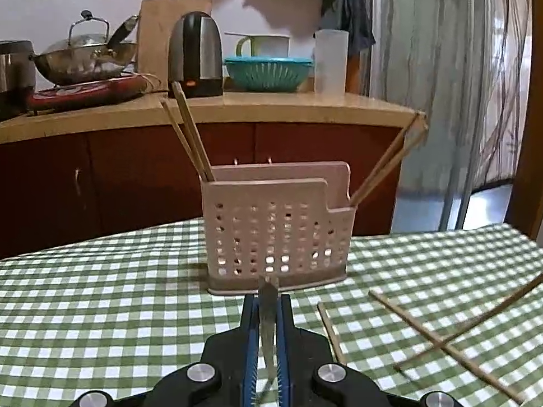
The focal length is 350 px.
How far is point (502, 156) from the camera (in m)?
1.864
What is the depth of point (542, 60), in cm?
146.3
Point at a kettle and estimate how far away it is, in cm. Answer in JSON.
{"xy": [194, 44], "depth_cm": 75.2}
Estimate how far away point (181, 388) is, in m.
0.071
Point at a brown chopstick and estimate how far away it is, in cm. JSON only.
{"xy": [191, 130], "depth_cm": 32.4}
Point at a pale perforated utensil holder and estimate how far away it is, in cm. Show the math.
Pixel: (278, 221)
Edge pixels: (205, 231), (353, 221)
Apparent span = √((353 - 205)² + (231 - 221)²) = 148 px
True span ≈ 17.9 cm
Depth = focal length × true span / apparent span = 350 × 17.9 / 148 = 42.3 cm
